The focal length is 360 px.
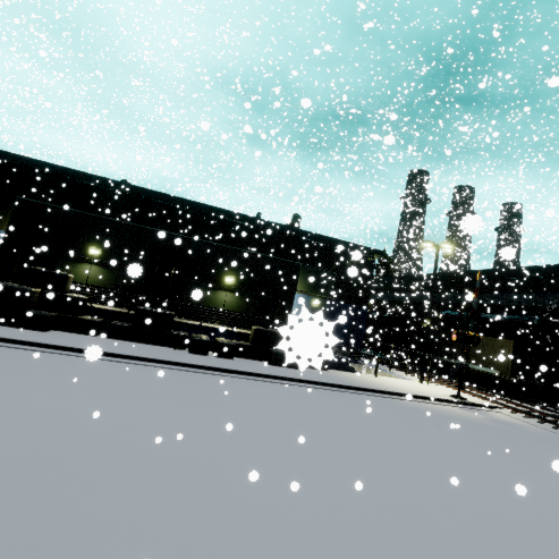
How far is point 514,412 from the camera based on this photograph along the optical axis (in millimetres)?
20302

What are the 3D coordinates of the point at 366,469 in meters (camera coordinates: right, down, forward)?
(2.10, 4.47, 8.88)

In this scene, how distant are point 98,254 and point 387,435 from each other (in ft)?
60.5

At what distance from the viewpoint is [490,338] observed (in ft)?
92.1

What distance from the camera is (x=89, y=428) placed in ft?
27.9

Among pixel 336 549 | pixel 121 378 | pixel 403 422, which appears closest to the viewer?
pixel 336 549

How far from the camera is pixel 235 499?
6597 millimetres

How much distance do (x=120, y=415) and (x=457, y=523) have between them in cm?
783

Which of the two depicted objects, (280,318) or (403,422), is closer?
(403,422)

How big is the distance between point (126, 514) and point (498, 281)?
3671 cm

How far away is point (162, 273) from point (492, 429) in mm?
19016

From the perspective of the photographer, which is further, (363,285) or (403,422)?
(363,285)

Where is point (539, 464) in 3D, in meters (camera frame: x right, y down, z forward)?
(8.51, 6.00, 11.91)

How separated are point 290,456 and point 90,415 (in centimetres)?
488

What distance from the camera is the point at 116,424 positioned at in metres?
8.97

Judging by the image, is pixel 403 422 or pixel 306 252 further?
pixel 306 252

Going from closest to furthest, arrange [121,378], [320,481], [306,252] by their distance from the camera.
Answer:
[320,481]
[121,378]
[306,252]

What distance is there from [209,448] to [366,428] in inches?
241

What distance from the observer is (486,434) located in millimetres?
14696

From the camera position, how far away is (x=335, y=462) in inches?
356

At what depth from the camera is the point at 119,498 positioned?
605 cm

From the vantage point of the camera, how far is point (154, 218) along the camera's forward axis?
99.1ft

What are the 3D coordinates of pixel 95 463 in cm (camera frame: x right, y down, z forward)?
(-326, 325, 701)
